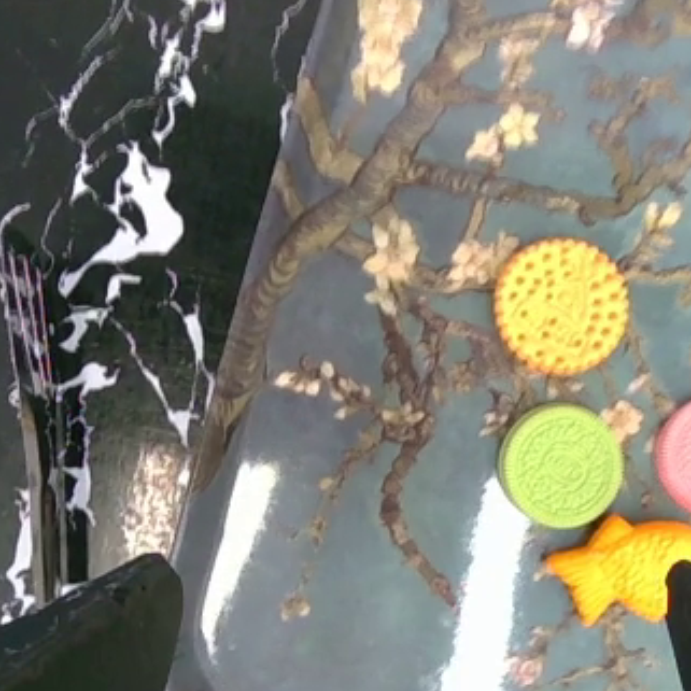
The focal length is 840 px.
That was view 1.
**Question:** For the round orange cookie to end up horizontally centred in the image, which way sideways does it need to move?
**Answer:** Left.

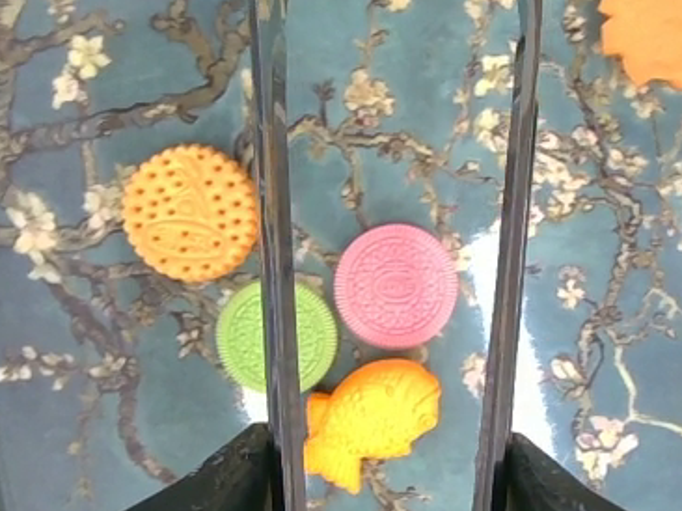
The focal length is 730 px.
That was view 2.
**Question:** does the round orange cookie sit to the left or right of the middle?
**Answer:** Left.

